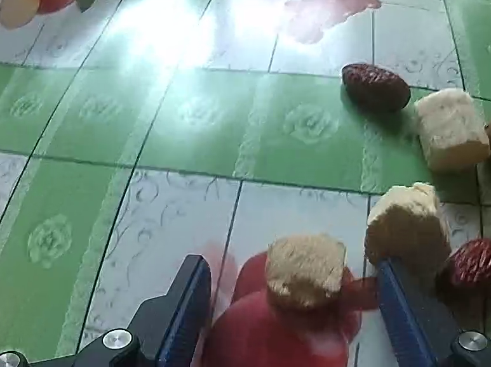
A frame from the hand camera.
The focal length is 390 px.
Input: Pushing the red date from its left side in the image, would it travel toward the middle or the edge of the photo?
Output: The edge
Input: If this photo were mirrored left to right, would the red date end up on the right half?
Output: No
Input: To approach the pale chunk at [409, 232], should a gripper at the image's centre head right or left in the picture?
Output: Right
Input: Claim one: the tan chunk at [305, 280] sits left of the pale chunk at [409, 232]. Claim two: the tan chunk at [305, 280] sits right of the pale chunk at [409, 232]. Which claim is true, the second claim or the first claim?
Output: The first claim
